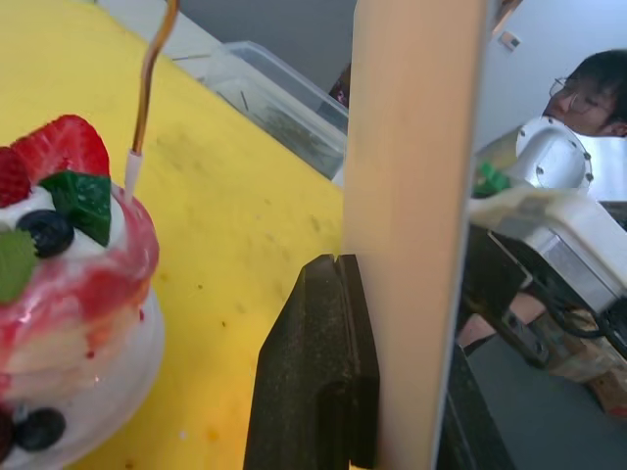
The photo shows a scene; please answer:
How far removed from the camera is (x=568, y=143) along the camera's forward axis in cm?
24.0

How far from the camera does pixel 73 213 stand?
0.401ft

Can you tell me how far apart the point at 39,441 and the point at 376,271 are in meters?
0.135

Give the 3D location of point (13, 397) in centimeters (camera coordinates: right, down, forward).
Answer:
(-9.7, 5.2, 12.1)

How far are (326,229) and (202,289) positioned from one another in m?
0.148

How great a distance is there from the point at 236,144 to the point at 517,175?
9.72 inches

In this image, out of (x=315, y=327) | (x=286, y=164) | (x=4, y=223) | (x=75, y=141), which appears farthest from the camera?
(x=286, y=164)

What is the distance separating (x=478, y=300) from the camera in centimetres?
18.7

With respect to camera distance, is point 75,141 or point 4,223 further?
point 75,141

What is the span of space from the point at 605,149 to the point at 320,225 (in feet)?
0.706

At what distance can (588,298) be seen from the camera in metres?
0.140

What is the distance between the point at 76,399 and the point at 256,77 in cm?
41.3

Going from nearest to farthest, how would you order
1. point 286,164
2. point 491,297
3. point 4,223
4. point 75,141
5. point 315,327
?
1. point 315,327
2. point 4,223
3. point 75,141
4. point 491,297
5. point 286,164

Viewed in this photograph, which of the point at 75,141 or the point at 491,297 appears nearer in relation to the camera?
the point at 75,141

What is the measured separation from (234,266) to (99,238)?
13.3 centimetres

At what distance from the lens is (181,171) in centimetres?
29.5

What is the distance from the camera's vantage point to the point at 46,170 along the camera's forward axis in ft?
0.425

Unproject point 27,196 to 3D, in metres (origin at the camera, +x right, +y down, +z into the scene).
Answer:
(-0.091, -0.013, 0.120)

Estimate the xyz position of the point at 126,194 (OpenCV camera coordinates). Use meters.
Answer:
(-0.078, -0.017, 0.157)

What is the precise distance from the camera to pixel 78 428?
13.8cm

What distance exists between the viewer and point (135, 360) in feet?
0.549

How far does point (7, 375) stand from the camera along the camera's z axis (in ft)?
0.384

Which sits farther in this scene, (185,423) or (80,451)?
(185,423)
